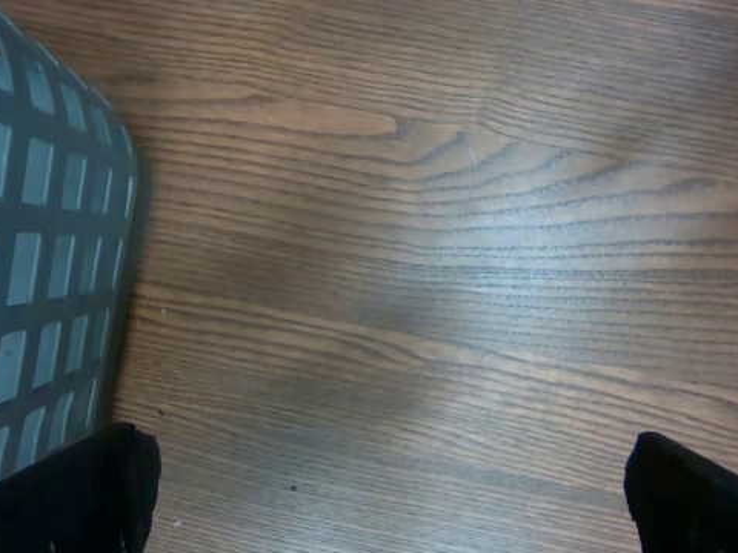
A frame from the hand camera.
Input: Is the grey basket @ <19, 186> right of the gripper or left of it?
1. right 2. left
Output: 2
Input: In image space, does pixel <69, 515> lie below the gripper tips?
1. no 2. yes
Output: 2
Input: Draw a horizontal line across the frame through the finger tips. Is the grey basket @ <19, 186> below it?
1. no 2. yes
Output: 1
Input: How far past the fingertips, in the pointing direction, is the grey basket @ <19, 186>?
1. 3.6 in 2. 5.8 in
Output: 1
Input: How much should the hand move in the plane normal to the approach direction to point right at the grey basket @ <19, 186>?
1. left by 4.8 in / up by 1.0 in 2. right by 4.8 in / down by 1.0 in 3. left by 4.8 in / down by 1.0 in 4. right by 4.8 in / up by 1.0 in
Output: 1
